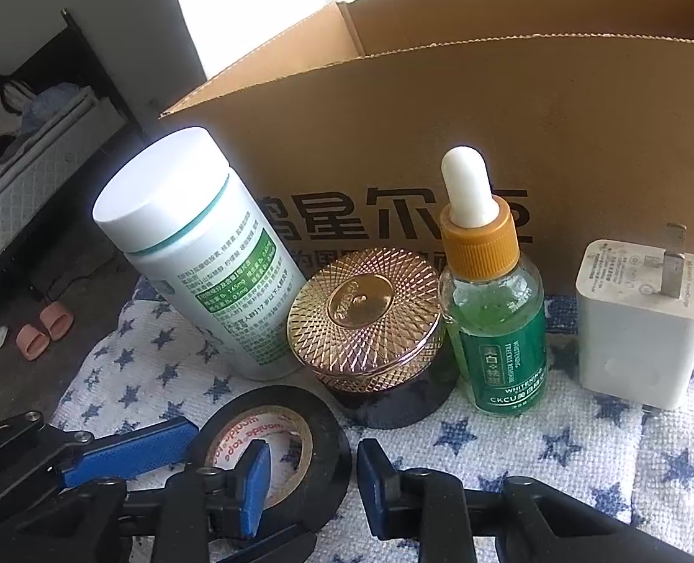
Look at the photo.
[INFO] white charger plug position in the image: (642, 327)
[INFO] the point at (40, 497) ↔ the cardboard box @ (536, 123) distance (mm): 200
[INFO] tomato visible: Nope.
[INFO] the green dropper bottle z-depth (mm): 119
[INFO] pixel of the gold lid: (369, 327)
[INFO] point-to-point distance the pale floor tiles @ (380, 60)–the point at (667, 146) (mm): No pale floor tiles in this image.
[INFO] the point at (342, 353) distance from viewpoint (mm): 142
